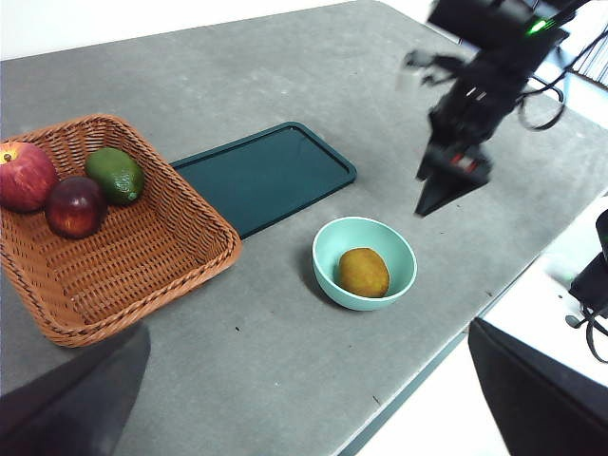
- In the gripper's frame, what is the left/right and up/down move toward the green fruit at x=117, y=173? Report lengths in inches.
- The sideways and vertical offset from the gripper's axis to the green fruit at x=117, y=173 is 8.8 inches to the left and 1.7 inches down.
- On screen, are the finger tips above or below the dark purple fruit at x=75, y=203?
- The finger tips appear below the dark purple fruit at x=75, y=203 in the photo.
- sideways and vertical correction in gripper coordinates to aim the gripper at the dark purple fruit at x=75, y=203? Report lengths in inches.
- To center the dark purple fruit at x=75, y=203 on the tool axis, the gripper moves 9.7 inches to the left and 2.5 inches down.
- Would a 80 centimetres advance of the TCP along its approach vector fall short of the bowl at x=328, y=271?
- no
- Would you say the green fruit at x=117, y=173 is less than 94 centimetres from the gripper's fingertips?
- yes
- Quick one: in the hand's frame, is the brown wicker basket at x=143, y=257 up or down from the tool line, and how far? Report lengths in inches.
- The up/down offset of the brown wicker basket at x=143, y=257 from the tool axis, in the gripper frame, is 5.1 inches down.
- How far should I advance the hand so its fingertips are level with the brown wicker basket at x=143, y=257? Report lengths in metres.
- Measured along the approach axis, the fingertips are short of the brown wicker basket at x=143, y=257 by 0.339 metres.
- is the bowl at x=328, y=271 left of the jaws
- no
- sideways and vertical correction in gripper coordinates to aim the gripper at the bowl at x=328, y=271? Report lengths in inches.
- In the gripper's own frame, pointing the fingers straight at the bowl at x=328, y=271 calls for a shift of 0.8 inches to the right and 6.2 inches down.
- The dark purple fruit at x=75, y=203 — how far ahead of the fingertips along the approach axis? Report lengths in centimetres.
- Along where the gripper points, the separation between its tips and the dark purple fruit at x=75, y=203 is 32.7 centimetres.
